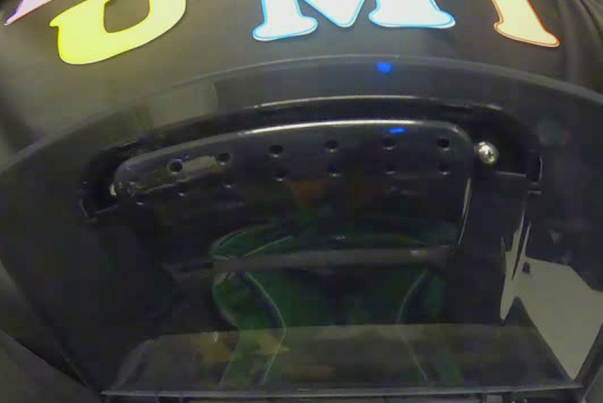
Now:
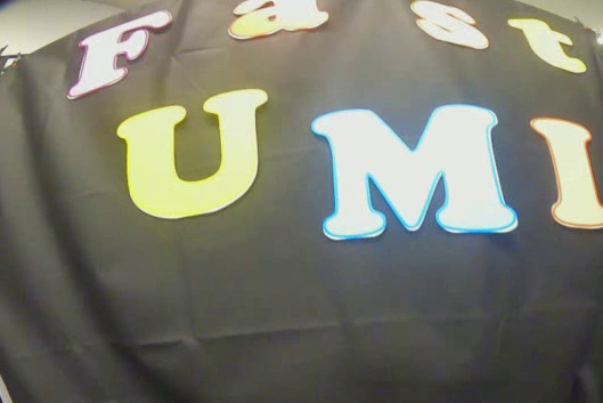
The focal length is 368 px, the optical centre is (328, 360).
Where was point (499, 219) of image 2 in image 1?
[435, 19]
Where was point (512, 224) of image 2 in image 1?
[449, 23]
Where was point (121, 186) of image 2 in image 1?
[51, 55]
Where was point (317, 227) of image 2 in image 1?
[247, 35]
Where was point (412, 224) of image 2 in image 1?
[344, 22]
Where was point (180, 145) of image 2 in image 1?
[110, 13]
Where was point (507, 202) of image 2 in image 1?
[441, 8]
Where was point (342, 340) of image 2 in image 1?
hidden
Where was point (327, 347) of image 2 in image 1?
hidden
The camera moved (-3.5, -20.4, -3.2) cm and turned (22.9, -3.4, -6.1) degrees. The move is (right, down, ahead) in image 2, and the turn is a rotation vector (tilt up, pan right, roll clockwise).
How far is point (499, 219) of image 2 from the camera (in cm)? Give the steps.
Same point in image 1: (435, 19)
Lens distortion: too large to triangulate
Depth: about 60.9 cm
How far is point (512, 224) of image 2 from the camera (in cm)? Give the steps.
Same point in image 1: (449, 23)
Lens distortion: too large to triangulate
Depth: about 61.0 cm
